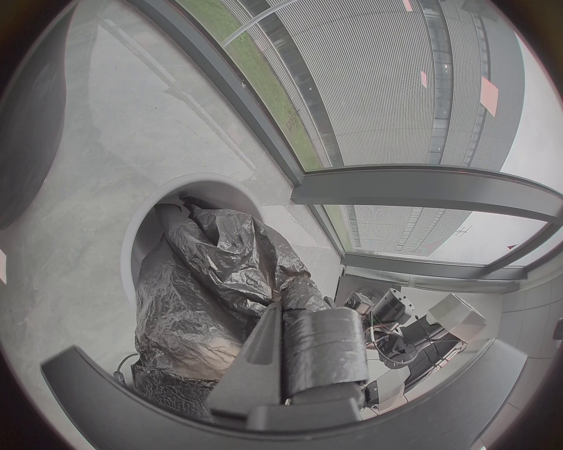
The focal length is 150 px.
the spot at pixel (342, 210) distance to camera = 103.7 cm
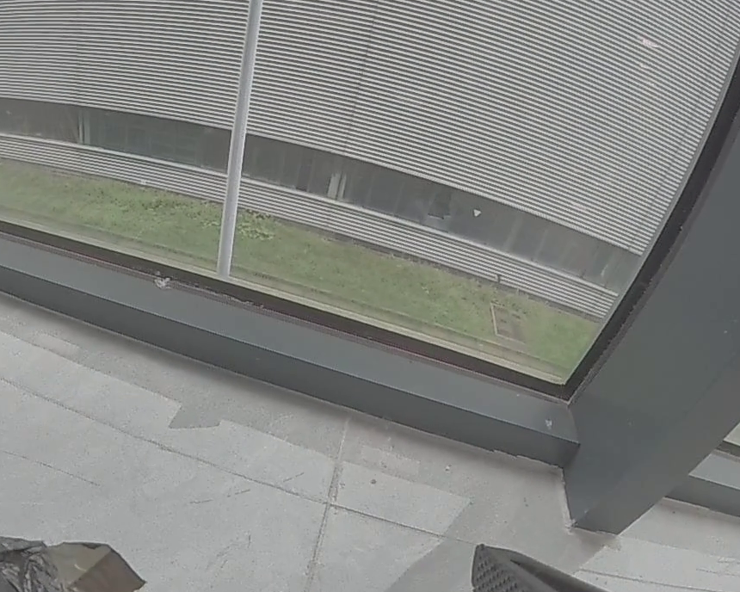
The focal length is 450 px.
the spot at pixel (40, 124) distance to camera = 42.7 cm
